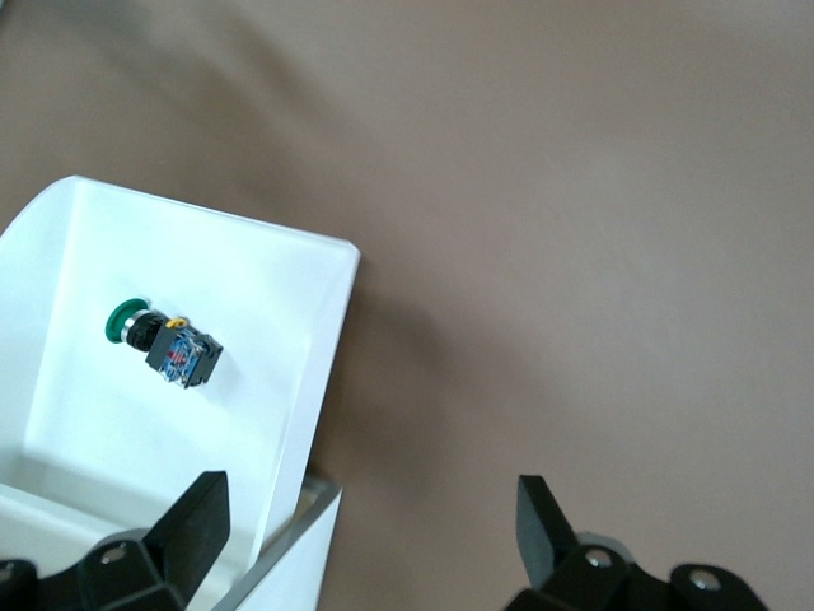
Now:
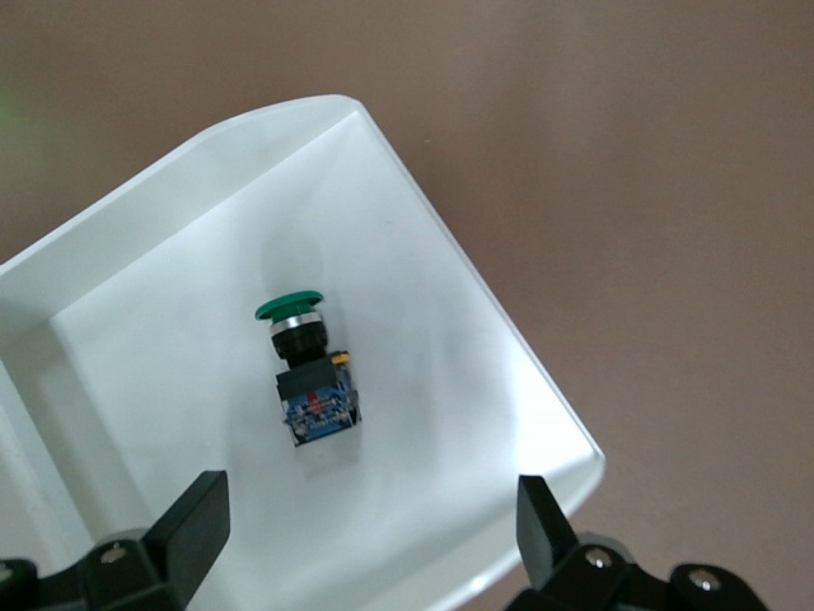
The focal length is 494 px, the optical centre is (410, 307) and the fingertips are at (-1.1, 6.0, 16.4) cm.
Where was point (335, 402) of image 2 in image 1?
[185, 346]
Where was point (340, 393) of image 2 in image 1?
[184, 339]
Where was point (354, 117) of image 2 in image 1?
[84, 185]
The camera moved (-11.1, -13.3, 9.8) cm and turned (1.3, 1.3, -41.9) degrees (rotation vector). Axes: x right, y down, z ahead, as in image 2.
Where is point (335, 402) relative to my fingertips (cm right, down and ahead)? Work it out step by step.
In image 1: (185, 346)
Lens distortion: small
Corrected for the turn = (185, 346) rotated by (-1.3, -1.3, 41.9) degrees = (201, 191)
Parallax in y = 191 − 402 = -211 px
Pixels from centre = 191 − 307 = -116 px
Depth = (focal length × move down − pixels from centre × move ahead) / parallax = (494 × (-13.3) − (-116) × 9.8) / (-211) = (-6570.2 − (-1136.8)) / (-211) = -5433.4 / (-211) = 25.8 cm
Right of the camera = (x − centre x) × depth / focal length = (335 − 410) × 25.8 / 494 = -3.9 cm
Down from the camera = (y − centre y) × depth / focal length = (402 − 307) × 25.8 / 494 = 5.0 cm
Offset = (right, down, depth) − fingertips = (-3.9, 5.0, 25.8) − (-1.1, 6.0, 16.4) = (-2.8, -1.0, 9.4) cm
Between the fingers? no
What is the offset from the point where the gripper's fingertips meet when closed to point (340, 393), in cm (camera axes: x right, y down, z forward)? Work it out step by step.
In image 1: (184, 339)
Lens distortion: small
Corrected for the turn = (184, 339) rotated by (-1.3, -1.3, 41.9) degrees = (205, 185)
Parallax in y = 185 − 393 = -208 px
Pixels from centre = 185 − 307 = -122 px
Depth = (focal length × move down − pixels from centre × move ahead) / parallax = (494 × (-13.3) − (-122) × 9.8) / (-208) = (-6570.2 − (-1195.6)) / (-208) = -5374.6 / (-208) = 25.8 cm
Right of the camera = (x − centre x) × depth / focal length = (340 − 410) × 25.8 / 494 = -3.7 cm
Down from the camera = (y − centre y) × depth / focal length = (393 − 307) × 25.8 / 494 = 4.5 cm
Offset = (right, down, depth) − fingertips = (-3.7, 4.5, 25.8) − (-1.1, 6.0, 16.4) = (-2.6, -1.5, 9.4) cm
Between the fingers? no
